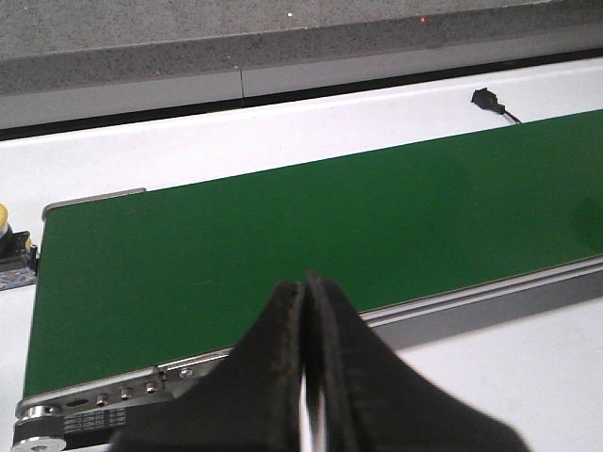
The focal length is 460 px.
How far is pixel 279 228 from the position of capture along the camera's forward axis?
13.86 inches

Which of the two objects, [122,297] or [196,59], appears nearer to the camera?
[122,297]

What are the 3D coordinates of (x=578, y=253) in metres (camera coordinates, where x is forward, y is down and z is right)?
(0.336, 0.035, 0.199)

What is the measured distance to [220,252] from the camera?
1.105 feet

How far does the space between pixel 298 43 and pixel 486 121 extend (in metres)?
0.238

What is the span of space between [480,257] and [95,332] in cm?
26.6

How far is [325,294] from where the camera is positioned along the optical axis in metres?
0.106

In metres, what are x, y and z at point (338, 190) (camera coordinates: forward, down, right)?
(0.378, -0.012, 0.030)

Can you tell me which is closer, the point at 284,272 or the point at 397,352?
the point at 284,272

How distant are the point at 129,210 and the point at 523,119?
17.78 inches

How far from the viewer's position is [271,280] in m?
0.321

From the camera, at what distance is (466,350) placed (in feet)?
1.179

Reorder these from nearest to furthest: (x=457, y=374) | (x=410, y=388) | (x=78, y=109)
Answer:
(x=410, y=388) → (x=457, y=374) → (x=78, y=109)

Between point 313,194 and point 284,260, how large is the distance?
0.068m

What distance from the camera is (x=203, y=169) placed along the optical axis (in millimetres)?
491

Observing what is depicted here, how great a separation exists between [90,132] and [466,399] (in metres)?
0.465

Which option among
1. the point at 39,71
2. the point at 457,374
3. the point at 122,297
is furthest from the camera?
the point at 39,71

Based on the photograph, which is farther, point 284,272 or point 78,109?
point 78,109

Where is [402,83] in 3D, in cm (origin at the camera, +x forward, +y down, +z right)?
(59.8, -15.7, 13.0)

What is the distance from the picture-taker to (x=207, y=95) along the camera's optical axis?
546 mm

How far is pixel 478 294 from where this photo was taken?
0.323m

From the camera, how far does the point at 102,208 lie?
36.3cm

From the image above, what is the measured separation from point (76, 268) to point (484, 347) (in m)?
0.309
